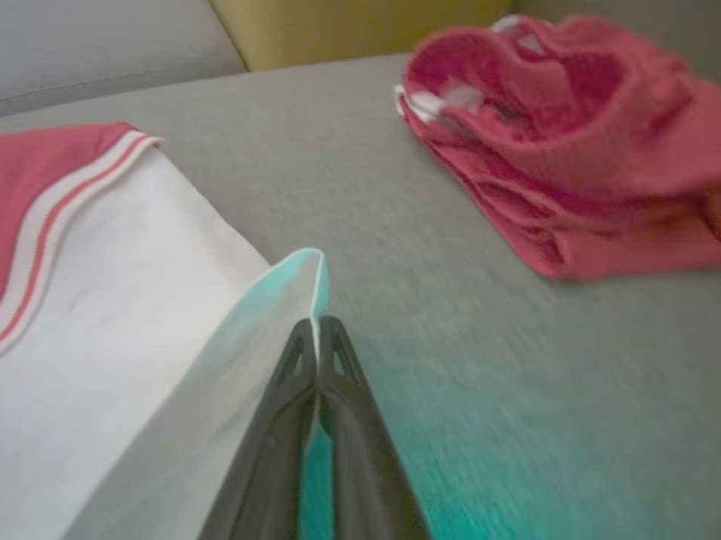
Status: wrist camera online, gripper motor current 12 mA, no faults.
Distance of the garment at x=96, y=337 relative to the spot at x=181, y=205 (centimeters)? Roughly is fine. 5 cm
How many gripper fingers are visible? Two gripper fingers are visible.
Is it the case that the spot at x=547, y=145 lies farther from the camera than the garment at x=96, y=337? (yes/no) Yes
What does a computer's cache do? A cache keeps frequently used data close at hand so it can be accessed faster.
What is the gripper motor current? The gripper motor current is 12 mA.
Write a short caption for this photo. A dark gripper pinches the edge of a white and red cloth, with a crumpled red cloth lying nearby on a grey surface.
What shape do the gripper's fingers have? Long and tapered, narrowing to the tip
